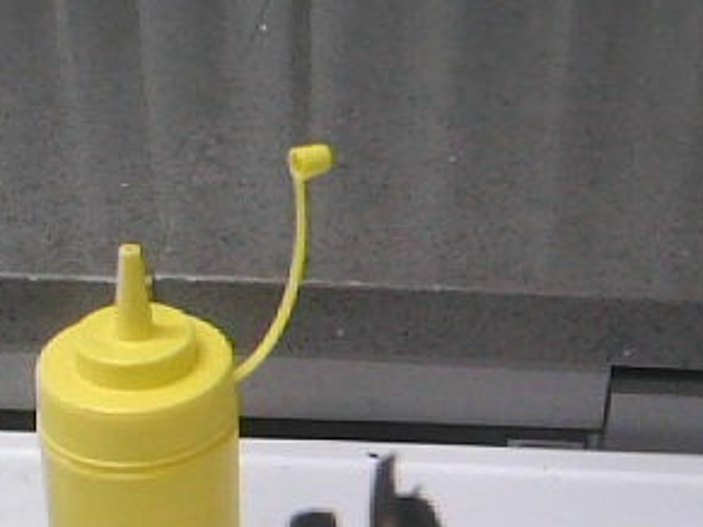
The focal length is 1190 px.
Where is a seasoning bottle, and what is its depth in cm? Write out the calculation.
Location: (138, 383)
Endpoints: (40, 430), (239, 469)
Size in pixels = sqrt((239 - 40)**2 + (469 - 430)**2) = 203 px
Real size ~ 6.4 cm
Distance from the camera = focal length * real size / size in pixels = 1190 * 6.4 / 203 = 37.5 cm
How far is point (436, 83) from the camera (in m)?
0.832
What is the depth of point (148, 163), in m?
0.691
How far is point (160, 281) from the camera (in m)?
0.569
